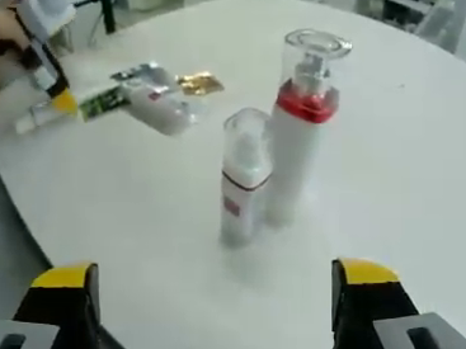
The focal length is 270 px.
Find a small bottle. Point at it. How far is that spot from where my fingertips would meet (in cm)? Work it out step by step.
Where the fingertips would meet: pixel (237, 257), depth: about 12.8 cm
Small bottle: pixel (246, 159), depth: about 16.6 cm
Ahead = object depth - fingertip depth = 16.6 - 12.8 = 3.8 cm
Right of the fingertips: about 0.9 cm
Down from the fingertips: about -4.8 cm
Total distance = sqrt(ahead^2 + right^2 + down^2) = sqrt(3.8^2 + 0.9^2 + (-4.8)^2) = 6.2 cm
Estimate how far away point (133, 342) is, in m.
0.164
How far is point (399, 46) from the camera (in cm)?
64.2
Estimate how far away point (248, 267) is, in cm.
21.4
